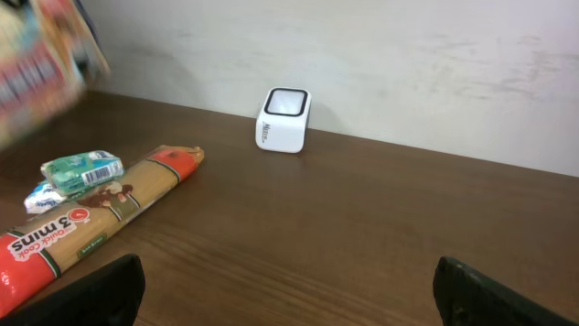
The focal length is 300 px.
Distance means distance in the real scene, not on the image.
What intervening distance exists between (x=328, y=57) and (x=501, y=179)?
37.7cm

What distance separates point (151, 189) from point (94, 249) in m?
0.097

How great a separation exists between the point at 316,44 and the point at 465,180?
14.42 inches

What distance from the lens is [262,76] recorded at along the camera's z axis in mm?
654

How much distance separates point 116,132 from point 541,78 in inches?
30.59

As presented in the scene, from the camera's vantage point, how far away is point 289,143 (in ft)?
1.773

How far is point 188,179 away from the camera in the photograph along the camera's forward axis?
46.2 centimetres

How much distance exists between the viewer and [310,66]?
606 mm

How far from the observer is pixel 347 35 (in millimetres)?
554

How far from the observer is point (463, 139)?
1.837 ft

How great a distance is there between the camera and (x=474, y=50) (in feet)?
1.614

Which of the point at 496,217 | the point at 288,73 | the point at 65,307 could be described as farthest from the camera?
the point at 288,73

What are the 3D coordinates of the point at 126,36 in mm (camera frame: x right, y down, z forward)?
(-413, -321, 742)

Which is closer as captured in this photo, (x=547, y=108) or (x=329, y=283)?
(x=329, y=283)

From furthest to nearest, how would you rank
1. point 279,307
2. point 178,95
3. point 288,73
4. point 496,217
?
point 178,95
point 288,73
point 496,217
point 279,307

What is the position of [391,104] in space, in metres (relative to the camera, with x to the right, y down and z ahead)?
(0.199, -0.114, 0.581)

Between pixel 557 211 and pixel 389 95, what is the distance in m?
0.315

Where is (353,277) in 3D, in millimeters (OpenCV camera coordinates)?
(67, 118, 309)

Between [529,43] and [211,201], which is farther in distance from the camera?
[529,43]

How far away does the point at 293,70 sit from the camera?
0.623m

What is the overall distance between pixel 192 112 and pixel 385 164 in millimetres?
472

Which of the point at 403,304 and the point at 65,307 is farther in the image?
the point at 403,304

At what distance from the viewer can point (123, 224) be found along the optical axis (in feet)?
1.146
